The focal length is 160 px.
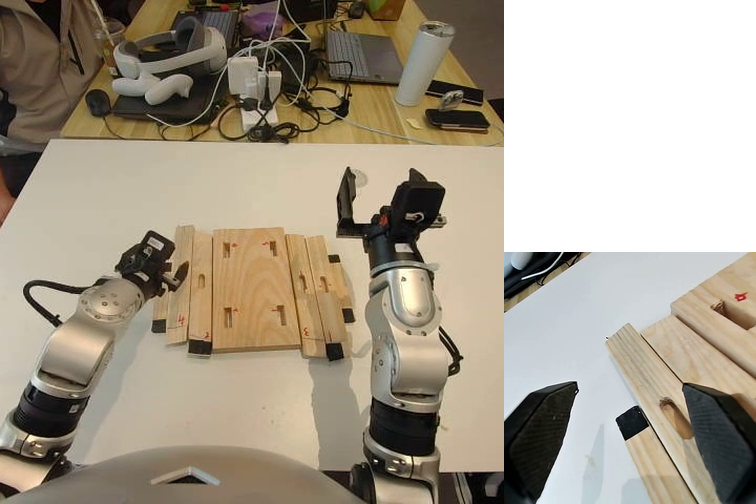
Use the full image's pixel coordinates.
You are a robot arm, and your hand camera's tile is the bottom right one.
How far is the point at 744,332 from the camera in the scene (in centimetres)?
11.9

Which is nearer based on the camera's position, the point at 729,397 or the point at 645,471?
the point at 729,397

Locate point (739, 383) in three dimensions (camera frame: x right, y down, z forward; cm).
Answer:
(7.4, 0.3, 10.7)

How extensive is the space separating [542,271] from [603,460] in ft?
1.60

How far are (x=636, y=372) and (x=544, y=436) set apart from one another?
3.62 inches

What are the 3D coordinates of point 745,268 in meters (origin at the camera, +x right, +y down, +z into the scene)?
(0.106, -0.101, 0.147)

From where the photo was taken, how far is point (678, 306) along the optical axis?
6.12 inches

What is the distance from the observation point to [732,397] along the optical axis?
0.07 metres

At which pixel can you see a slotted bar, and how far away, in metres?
(647,378), 0.136 metres

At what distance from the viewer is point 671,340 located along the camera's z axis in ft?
0.47

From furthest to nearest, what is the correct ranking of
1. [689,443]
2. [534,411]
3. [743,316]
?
[743,316] → [689,443] → [534,411]

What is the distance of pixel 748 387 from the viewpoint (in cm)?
10.4

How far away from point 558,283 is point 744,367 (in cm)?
37.8

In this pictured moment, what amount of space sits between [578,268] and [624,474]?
38.7cm

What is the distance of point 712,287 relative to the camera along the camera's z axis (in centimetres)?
15.1

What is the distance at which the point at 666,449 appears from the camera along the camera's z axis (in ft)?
0.35

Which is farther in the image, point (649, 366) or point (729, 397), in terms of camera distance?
point (649, 366)

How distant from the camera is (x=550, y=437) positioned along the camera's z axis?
0.229 feet
